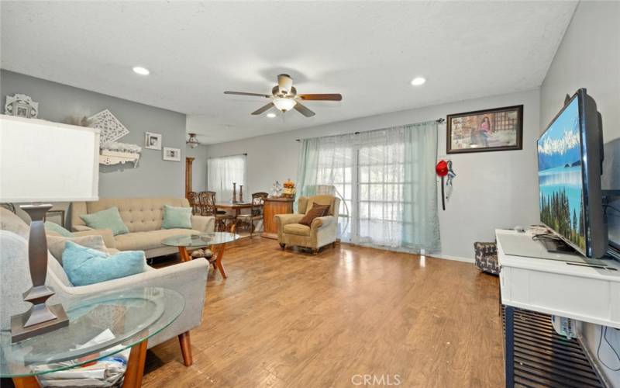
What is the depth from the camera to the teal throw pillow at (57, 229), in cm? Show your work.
Edges: (44, 224), (74, 235)
Actual size parallel to the image plane ≈ 27.4 cm
Apparent size = √((74 - 44)² + (235 - 224)²) = 32 px
Focal length ≈ 250 px
Depth = focal length × actual size / apparent size = 250 × 27.4 / 32 = 214.1 cm
